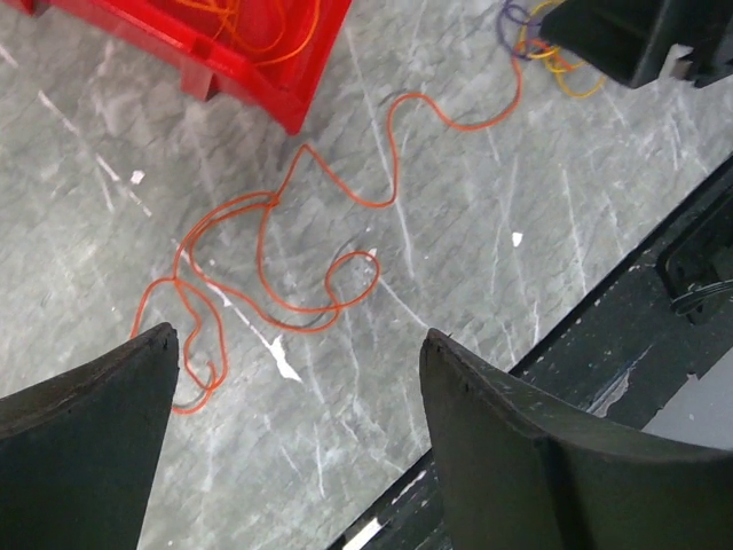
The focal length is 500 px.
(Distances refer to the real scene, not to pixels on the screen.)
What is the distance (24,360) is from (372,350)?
20.0 centimetres

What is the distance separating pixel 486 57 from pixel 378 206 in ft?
0.39

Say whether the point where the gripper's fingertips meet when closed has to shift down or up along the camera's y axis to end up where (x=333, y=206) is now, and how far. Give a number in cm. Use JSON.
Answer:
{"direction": "up", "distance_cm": 5.9}

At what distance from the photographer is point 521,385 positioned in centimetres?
10.2

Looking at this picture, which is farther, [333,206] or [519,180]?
[519,180]

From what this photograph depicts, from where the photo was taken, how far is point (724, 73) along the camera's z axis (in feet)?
0.84

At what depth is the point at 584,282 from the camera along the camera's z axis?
0.37 m

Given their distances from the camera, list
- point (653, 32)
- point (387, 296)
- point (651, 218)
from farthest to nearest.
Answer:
point (651, 218), point (387, 296), point (653, 32)

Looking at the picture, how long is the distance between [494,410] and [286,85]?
0.19m

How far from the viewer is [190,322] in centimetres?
27.5

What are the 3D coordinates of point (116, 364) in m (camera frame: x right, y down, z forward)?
(-0.054, 0.020, 0.102)

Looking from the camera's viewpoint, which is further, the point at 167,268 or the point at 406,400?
the point at 406,400

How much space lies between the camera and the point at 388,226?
1.024 feet

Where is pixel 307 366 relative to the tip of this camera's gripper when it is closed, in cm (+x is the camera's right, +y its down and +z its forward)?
(-1.7, 3.8, 15.7)

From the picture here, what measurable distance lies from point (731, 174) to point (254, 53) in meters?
0.38

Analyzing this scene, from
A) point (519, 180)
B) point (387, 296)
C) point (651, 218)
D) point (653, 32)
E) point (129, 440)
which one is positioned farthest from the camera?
point (651, 218)

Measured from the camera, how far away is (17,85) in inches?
9.02

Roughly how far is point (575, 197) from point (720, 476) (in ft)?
1.13

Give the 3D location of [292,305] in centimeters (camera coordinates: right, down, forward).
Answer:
(-4.5, 1.8, 29.6)

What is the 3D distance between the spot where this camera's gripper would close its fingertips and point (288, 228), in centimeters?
15.1

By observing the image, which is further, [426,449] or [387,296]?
[426,449]

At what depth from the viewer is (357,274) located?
30.9 centimetres

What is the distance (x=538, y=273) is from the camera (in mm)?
358

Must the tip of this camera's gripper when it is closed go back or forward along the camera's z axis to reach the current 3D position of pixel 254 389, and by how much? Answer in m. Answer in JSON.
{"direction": "forward", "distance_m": 0.146}

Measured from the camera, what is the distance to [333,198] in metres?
0.30

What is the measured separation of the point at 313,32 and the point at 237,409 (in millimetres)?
211

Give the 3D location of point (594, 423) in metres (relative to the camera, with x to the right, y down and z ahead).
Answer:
(0.037, 0.024, 0.084)
